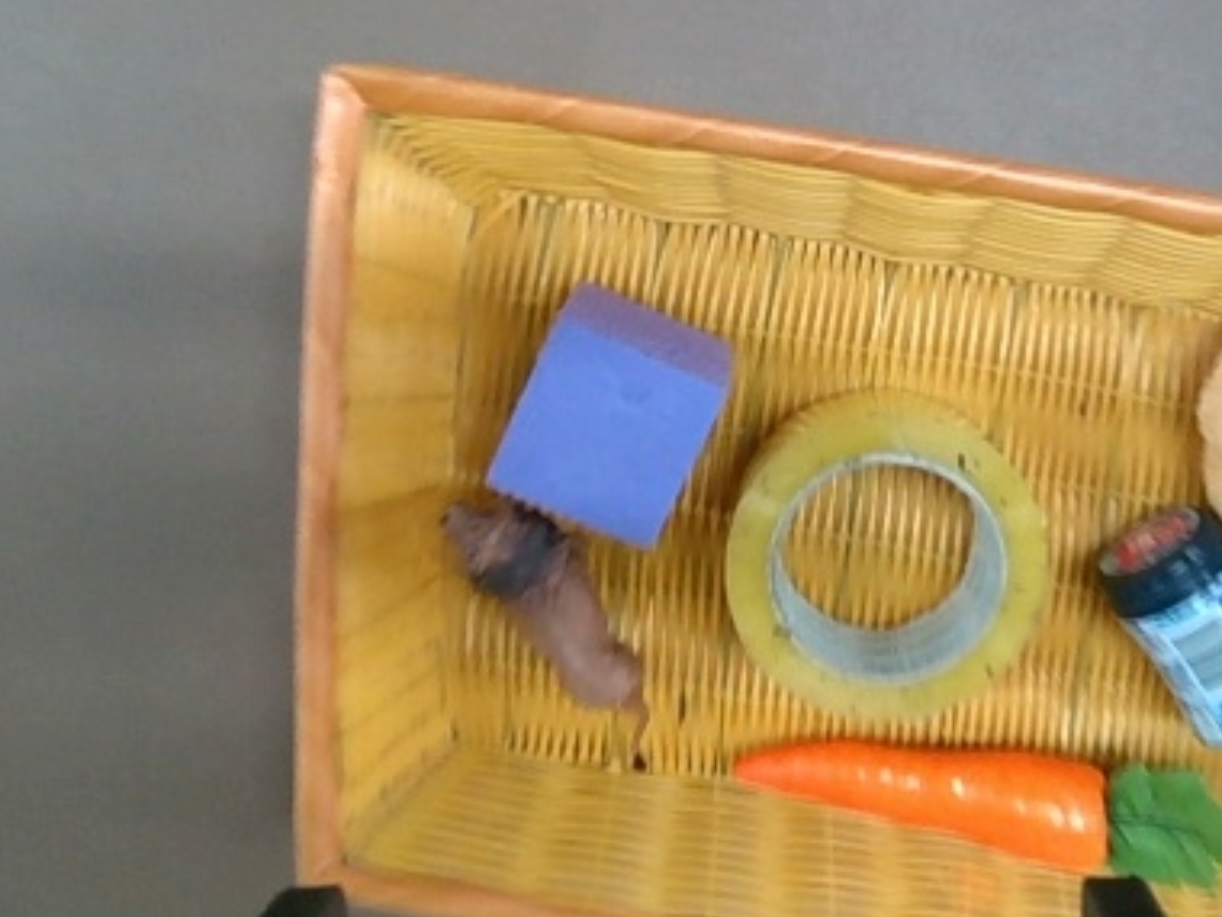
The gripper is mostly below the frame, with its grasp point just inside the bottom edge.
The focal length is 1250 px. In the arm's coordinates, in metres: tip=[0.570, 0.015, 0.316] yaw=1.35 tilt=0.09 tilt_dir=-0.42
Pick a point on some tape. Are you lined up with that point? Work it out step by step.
Tape: pixel (911, 667)
Going straight down, the gripper lands at: (775, 466)
Offset right in the image ≈ 0.047 m
Offset up in the image ≈ -0.076 m
Image right, in the arm's axes = (cos(yaw), sin(yaw)) = (cos(1.35), sin(1.35)) = (0.219, 0.976)
Image up, in the arm's axes = (-sin(yaw), cos(yaw)) = (-0.976, 0.219)
Move = offset right × image right + offset up × image up = 0.047 × (0.219, 0.976) + (-0.076) × (-0.976, 0.219) = (0.084, 0.029) m
Goal = tip + move = (0.570, 0.015) + (0.084, 0.029) = (0.654, 0.044) m
Length of the move = √(0.084² + 0.029²) = 0.089 m
Lined up (within 0.02 m)? 0.089 ≥ 0.02, so no
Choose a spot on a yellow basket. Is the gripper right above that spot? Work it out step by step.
Yellow basket: pixel (1056, 304)
Going straight down, the gripper lands at: (775, 466)
Offset right in the image ≈ 0.102 m
Offset up in the image ≈ 0.049 m
Image right, in the arm's axes = (cos(yaw), sin(yaw)) = (cos(1.35), sin(1.35)) = (0.219, 0.976)
Image up, in the arm's axes = (-sin(yaw), cos(yaw)) = (-0.976, 0.219)
Move = offset right × image right + offset up × image up = 0.102 × (0.219, 0.976) + 0.049 × (-0.976, 0.219) = (-0.025, 0.110) m
Goal = tip + move = (0.570, 0.015) + (-0.025, 0.110) = (0.545, 0.125) m
Length of the move = √((-0.025)² + 0.110²) = 0.113 m
Lined up (within 0.02 m)? 0.113 ≥ 0.02, so no
